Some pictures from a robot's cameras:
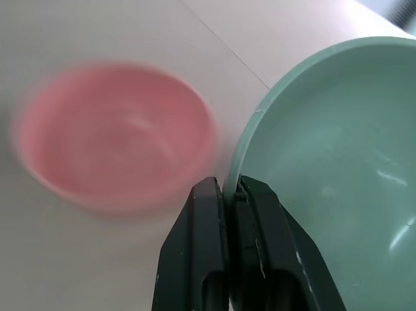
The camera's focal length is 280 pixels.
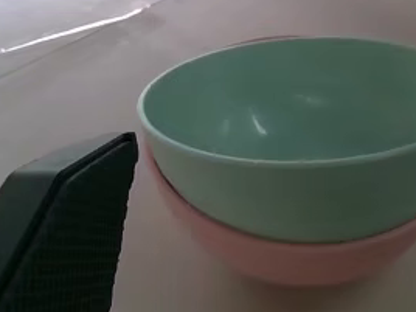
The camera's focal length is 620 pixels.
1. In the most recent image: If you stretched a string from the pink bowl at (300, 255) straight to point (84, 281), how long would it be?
125 millimetres
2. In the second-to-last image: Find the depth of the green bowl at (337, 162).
129 millimetres
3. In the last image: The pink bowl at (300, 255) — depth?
199 millimetres
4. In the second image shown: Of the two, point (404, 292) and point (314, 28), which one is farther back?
point (314, 28)
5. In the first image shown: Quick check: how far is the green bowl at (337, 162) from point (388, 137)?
27 millimetres
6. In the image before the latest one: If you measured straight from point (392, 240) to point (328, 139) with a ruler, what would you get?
60 millimetres
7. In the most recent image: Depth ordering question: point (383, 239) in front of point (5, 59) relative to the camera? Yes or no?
yes
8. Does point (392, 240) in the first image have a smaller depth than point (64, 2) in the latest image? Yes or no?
yes
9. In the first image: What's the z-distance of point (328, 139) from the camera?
125 millimetres
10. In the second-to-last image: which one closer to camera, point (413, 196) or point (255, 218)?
point (255, 218)
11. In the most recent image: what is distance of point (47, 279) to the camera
73 millimetres
